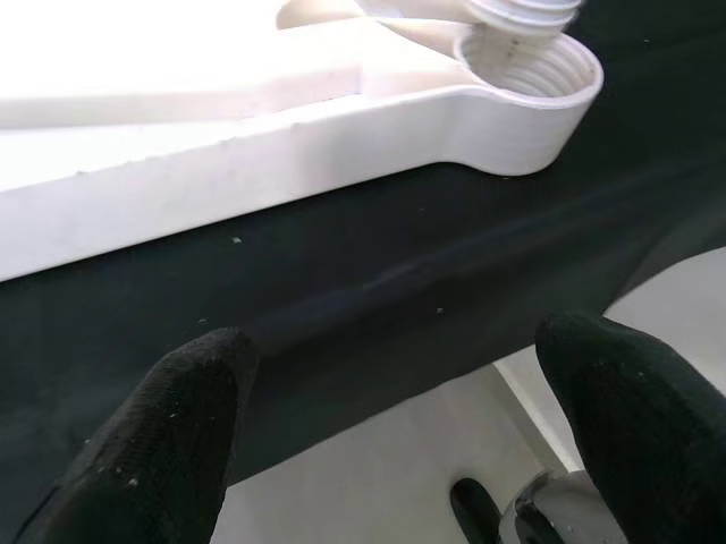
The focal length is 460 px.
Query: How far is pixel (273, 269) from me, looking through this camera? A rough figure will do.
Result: It's about 16 centimeters away.
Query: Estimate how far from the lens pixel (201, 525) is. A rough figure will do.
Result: The camera is 7 centimeters from pixel (201, 525).
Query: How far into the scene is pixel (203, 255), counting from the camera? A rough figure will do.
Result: It's about 16 centimeters away.
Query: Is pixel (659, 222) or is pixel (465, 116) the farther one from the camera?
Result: Looks like pixel (659, 222).
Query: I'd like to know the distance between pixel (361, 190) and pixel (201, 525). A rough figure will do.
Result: Approximately 14 centimeters.
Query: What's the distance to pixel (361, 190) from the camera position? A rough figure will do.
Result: It's 19 centimeters away.
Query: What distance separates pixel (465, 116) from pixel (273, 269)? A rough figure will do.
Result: Straight line: 9 centimeters.
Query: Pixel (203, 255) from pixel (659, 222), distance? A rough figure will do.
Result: Estimated: 20 centimeters.
